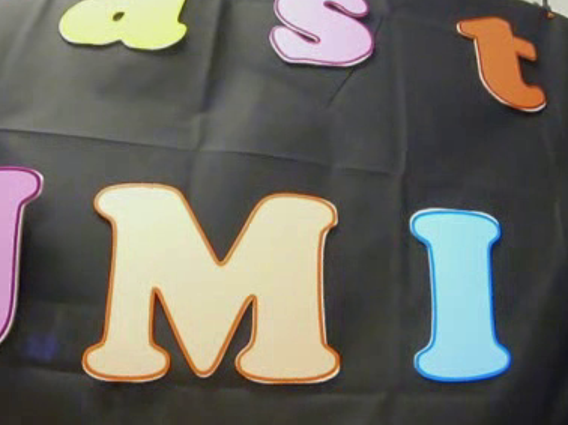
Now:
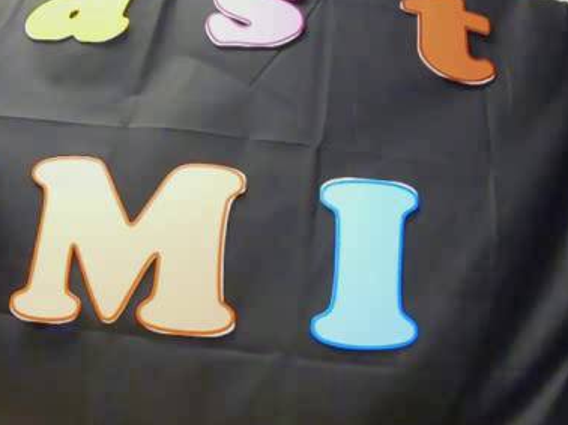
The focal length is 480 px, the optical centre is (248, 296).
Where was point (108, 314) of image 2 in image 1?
[204, 367]
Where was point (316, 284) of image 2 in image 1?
[415, 320]
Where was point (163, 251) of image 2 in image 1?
[259, 293]
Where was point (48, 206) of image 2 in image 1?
[119, 243]
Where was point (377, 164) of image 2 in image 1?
[459, 193]
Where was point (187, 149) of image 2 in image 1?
[268, 176]
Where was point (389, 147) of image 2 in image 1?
[467, 176]
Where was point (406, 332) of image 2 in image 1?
[500, 360]
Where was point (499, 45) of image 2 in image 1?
[544, 71]
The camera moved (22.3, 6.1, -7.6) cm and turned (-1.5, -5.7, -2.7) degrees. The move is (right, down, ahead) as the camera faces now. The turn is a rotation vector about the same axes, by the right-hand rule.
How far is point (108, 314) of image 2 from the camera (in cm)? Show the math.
Same point in image 1: (204, 367)
Lens distortion: too large to triangulate
Estimated depth: about 76.4 cm
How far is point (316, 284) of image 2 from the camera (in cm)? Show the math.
Same point in image 1: (415, 320)
Lens distortion: too large to triangulate
Estimated depth: about 78.0 cm
